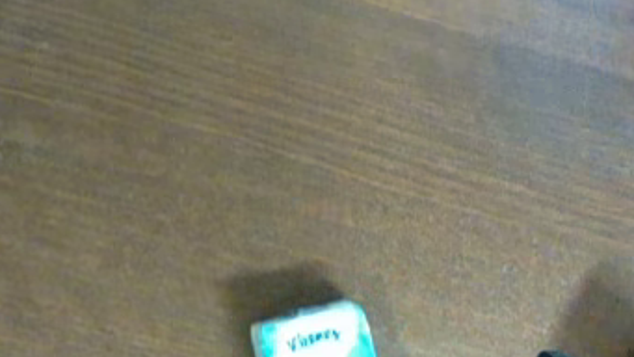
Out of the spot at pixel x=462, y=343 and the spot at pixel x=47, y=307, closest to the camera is the spot at pixel x=47, y=307.
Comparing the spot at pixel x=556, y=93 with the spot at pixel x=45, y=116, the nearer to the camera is the spot at pixel x=45, y=116.
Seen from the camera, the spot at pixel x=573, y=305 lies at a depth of 35.1cm.
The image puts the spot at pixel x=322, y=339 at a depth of 28.4cm.
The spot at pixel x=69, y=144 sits 29.8cm from the camera.
